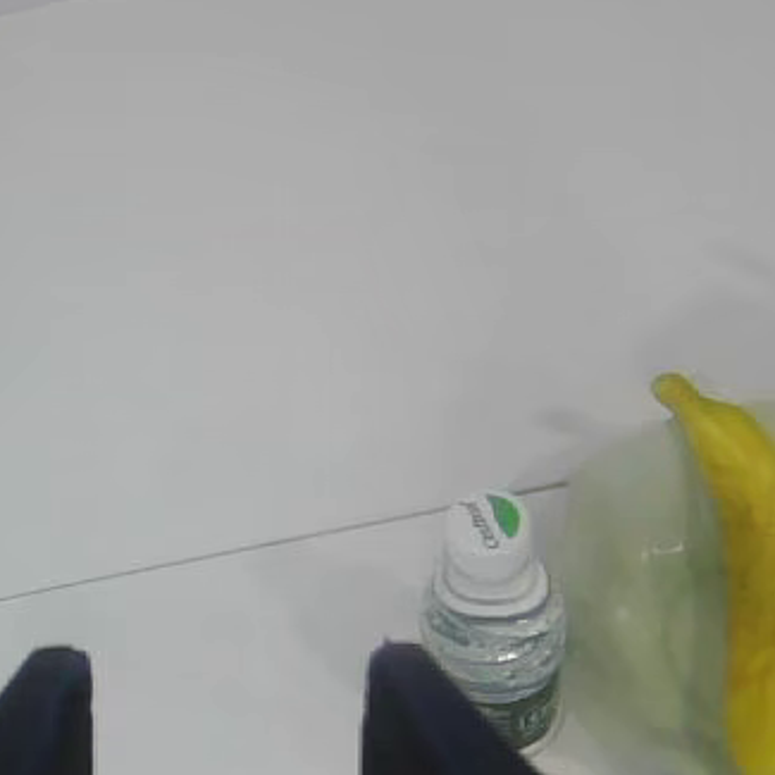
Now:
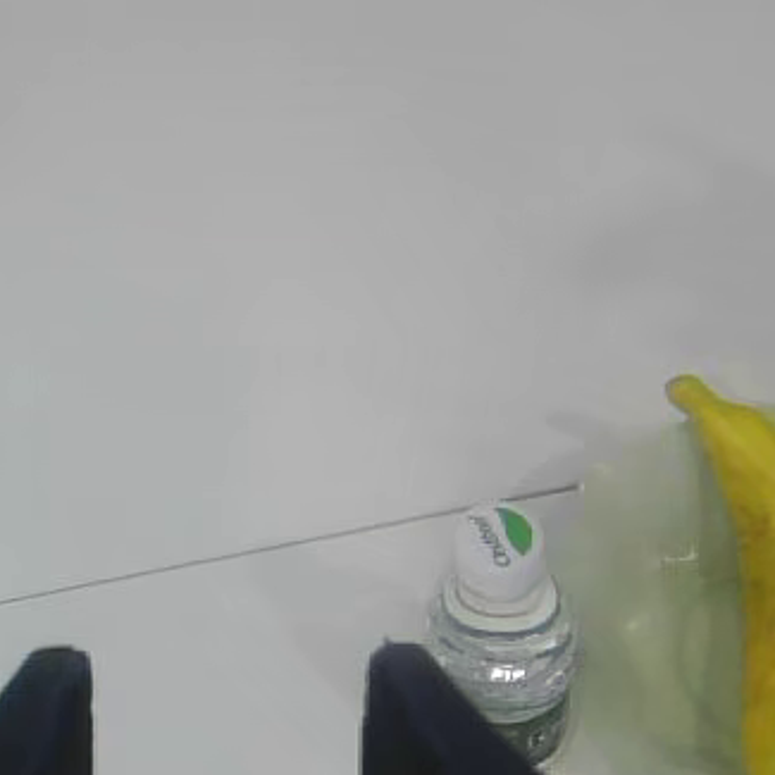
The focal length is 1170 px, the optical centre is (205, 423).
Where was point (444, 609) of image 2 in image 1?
[437, 596]
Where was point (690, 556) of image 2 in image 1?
[677, 548]
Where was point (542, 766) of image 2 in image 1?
[533, 749]
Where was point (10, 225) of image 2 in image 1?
[21, 235]
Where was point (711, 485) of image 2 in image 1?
[697, 479]
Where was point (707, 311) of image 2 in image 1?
[694, 314]
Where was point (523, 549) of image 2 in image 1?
[511, 533]
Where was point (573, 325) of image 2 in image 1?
[566, 328]
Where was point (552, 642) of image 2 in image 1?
[541, 627]
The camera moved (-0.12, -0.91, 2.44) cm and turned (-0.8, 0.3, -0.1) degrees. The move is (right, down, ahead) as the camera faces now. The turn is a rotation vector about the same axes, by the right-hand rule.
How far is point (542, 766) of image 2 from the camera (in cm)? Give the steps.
Same point in image 1: (533, 749)
Lens distortion: small
Without the rotation = (533, 749) rotated by (0.8, -0.3, 0.1) degrees = (525, 732)
Parallax in y = 732 − 766 = -34 px
Pixels from centre = 732 − 423 = 309 px
Depth = (focal length × move down − pixels from centre × move ahead) / parallax = (1170 × (-0.91) − 309 × 2.44) / (-34) = (-1064.7 − 753.96) / (-34) = -1818.66 / (-34) = 53.5 cm
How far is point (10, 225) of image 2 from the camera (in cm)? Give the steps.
Same point in image 1: (21, 235)
Lens distortion: small
Without the rotation = (21, 235) rotated by (0.8, -0.3, 0.1) degrees = (15, 218)
Parallax in y = 218 − 225 = -7 px, too small to triangulate
Estimated depth ≈ 85.3 cm
